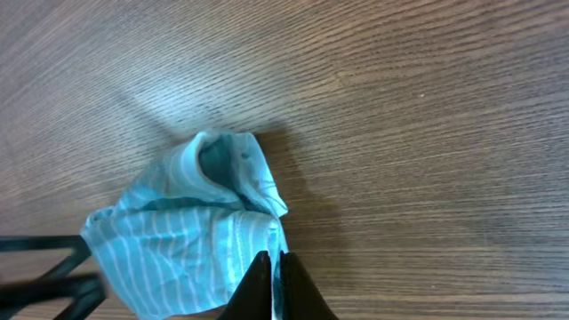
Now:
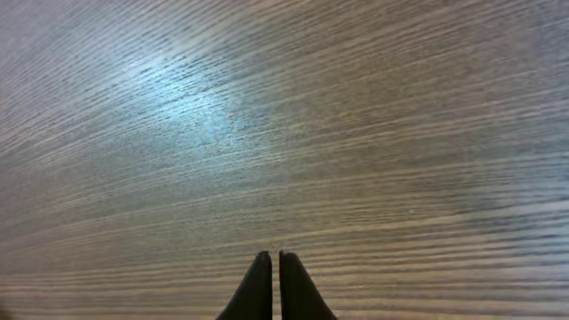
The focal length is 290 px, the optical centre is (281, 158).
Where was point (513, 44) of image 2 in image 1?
[526, 148]
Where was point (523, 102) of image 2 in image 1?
[537, 199]
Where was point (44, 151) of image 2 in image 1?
[90, 194]
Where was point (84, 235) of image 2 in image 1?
hidden
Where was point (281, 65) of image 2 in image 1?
[319, 144]
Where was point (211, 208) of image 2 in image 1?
hidden
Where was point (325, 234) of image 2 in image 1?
[350, 300]
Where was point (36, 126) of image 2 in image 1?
[87, 171]
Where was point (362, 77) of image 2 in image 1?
[391, 162]
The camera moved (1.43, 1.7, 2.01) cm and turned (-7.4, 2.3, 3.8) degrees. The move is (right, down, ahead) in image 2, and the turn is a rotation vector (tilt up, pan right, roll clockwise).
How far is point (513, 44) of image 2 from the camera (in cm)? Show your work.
Match in image 1: (526, 148)
Lens distortion: small
With the camera's turn undone = (526, 148) rotated by (7.4, -2.3, -3.8) degrees = (508, 95)
Disparity in y = 95 − 44 = 51 px
Pixels from centre = 95 − 158 = -63 px
Depth = (focal length × move down − pixels from centre × move ahead) / disparity = (290 × 1.7 − (-63) × 2.01) / 51 = (493 − (-126.63)) / 51 = 619.63 / 51 = 12.1 cm
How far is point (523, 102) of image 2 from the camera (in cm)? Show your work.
Match in image 1: (537, 199)
Lens distortion: small
With the camera's turn undone = (537, 199) rotated by (7.4, -2.3, -3.8) degrees = (516, 145)
Disparity in y = 145 − 102 = 43 px
Pixels from centre = 145 − 158 = -13 px
Depth = (focal length × move down − pixels from centre × move ahead) / disparity = (290 × 1.7 − (-13) × 2.01) / 43 = (493 − (-26.13)) / 43 = 519.13 / 43 = 12.1 cm
